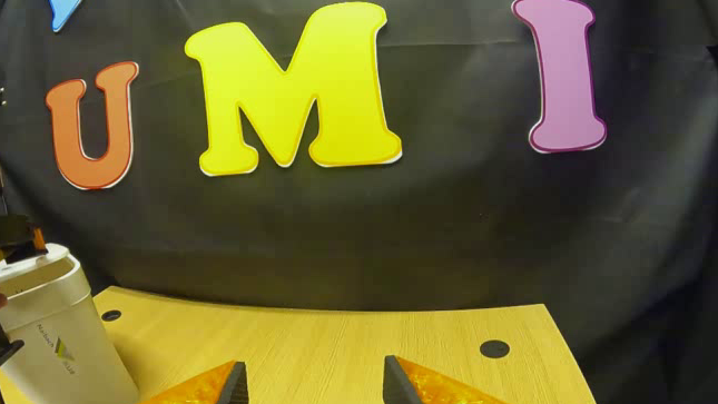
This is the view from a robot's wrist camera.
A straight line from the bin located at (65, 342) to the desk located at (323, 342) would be 45.2 cm long.
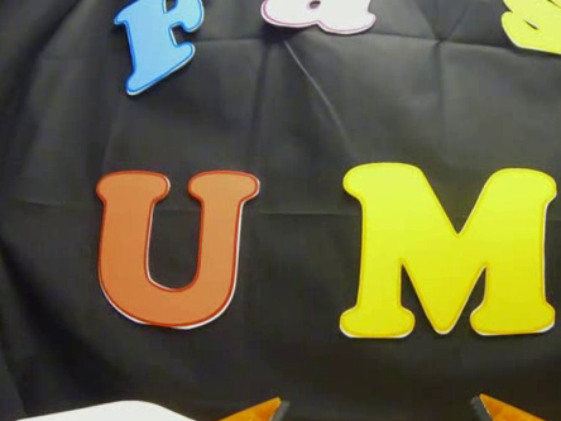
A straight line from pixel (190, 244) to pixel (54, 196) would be 33.9 cm long.
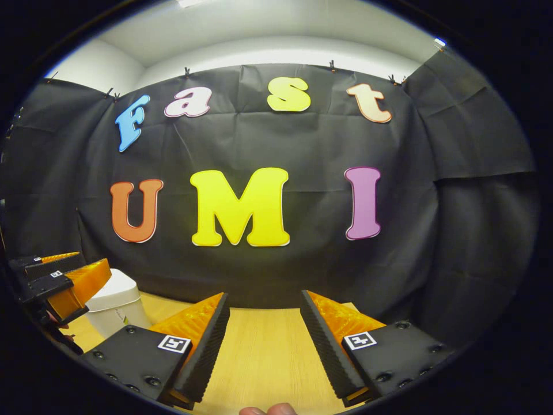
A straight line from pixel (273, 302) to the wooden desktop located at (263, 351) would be 28.8 cm long.
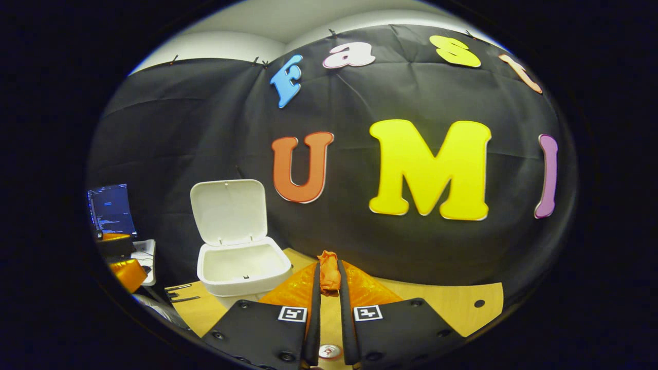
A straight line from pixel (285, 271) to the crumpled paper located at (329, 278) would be 22.6 cm long.
